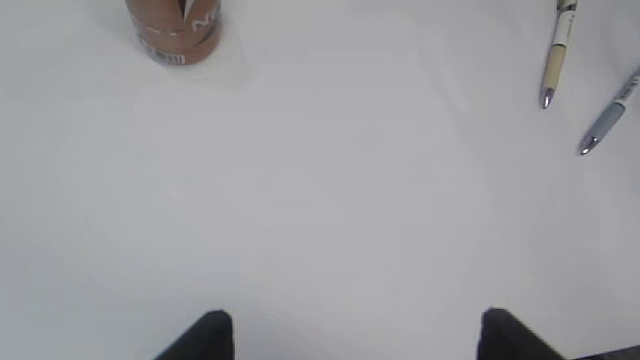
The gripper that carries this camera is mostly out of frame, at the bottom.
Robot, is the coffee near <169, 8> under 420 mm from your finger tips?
Yes
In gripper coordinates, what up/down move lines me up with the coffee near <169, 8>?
Up: 66 mm
